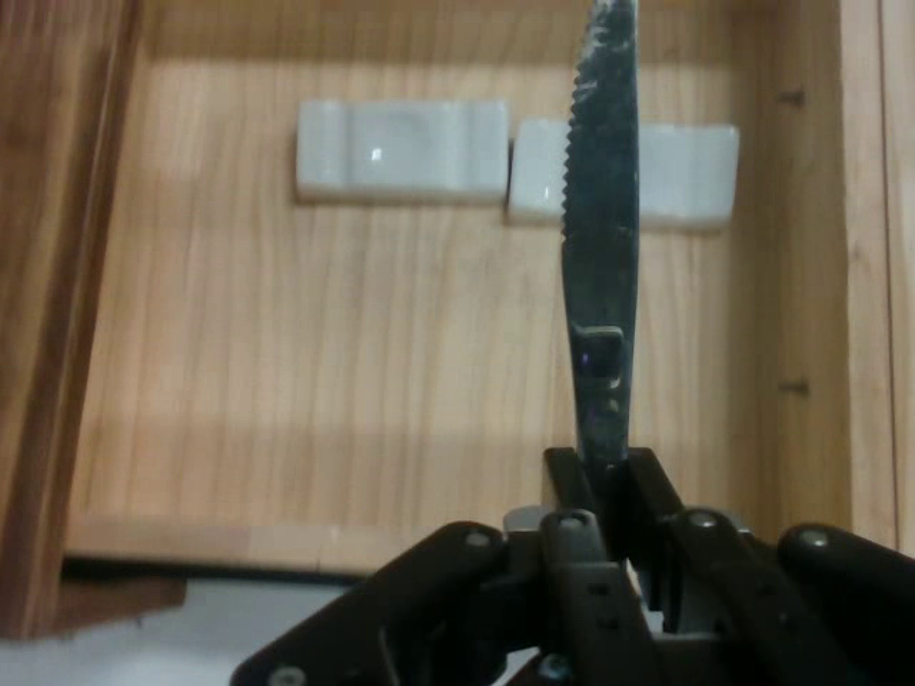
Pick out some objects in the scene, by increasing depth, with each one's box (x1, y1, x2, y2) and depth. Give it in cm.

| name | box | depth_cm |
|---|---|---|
| white ceramic chopstick rest | [509, 120, 739, 232] | 41.7 |
| white ceramic chopstick rest | [296, 100, 509, 204] | 43.0 |
| wooden drawer | [54, 0, 898, 573] | 43.2 |

